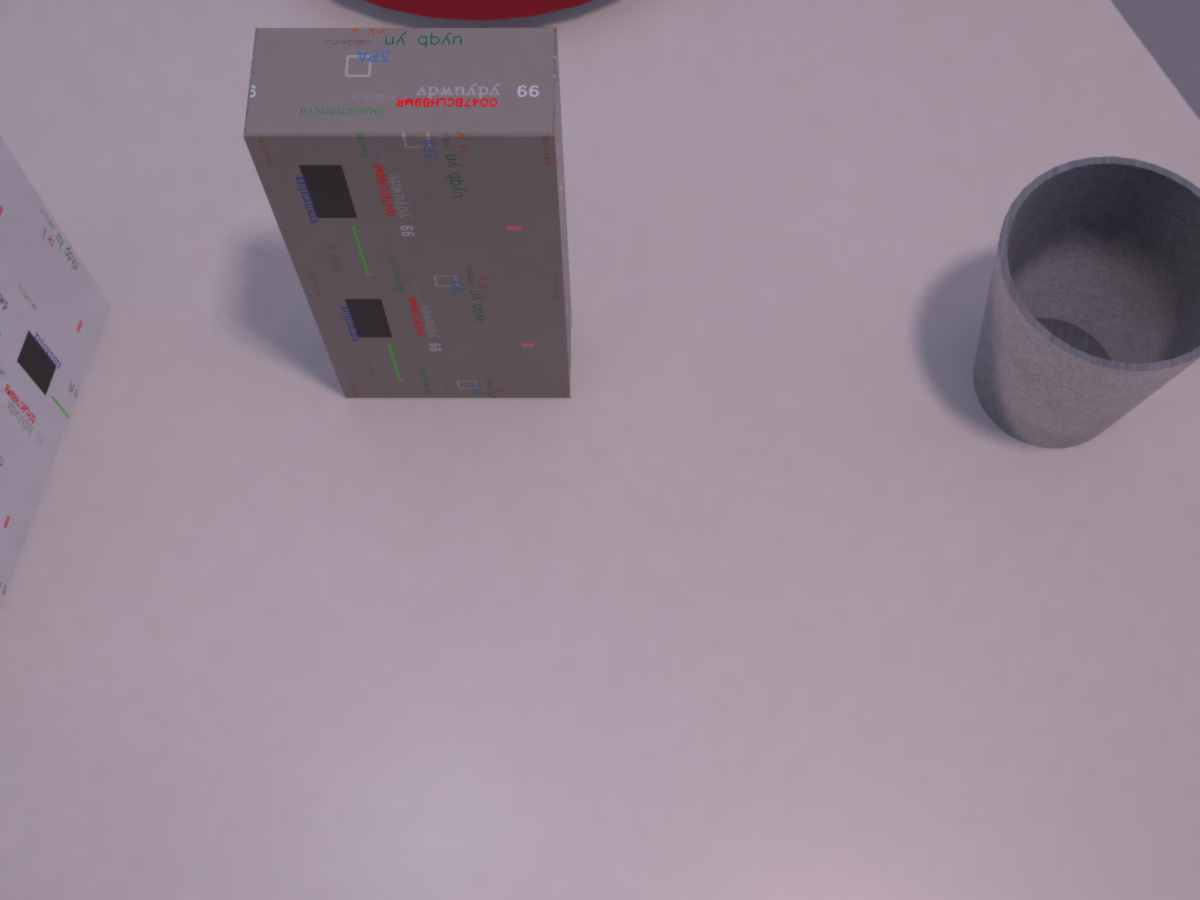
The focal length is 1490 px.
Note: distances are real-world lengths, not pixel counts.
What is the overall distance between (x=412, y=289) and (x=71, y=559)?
185 millimetres

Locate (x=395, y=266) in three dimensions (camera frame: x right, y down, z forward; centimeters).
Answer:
(-7.1, -6.4, 51.9)

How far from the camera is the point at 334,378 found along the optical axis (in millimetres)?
624

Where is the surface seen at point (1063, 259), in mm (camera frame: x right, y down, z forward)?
(185, -76, 594)

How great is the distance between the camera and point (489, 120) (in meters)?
0.448

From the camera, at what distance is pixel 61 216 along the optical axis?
0.655 m

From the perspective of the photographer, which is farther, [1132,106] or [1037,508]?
[1132,106]

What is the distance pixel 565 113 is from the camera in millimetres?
675

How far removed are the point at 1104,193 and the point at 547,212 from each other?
0.220 m

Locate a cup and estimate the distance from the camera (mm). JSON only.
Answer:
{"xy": [1095, 294], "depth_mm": 607}

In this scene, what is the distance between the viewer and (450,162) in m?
0.460

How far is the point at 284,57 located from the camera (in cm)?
45.7

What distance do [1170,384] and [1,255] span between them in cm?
46.3

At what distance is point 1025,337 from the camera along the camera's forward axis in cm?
53.0

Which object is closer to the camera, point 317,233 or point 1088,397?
point 317,233

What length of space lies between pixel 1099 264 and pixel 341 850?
14.60 inches

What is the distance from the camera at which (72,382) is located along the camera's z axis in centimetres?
61.4

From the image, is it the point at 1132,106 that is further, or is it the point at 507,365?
the point at 1132,106
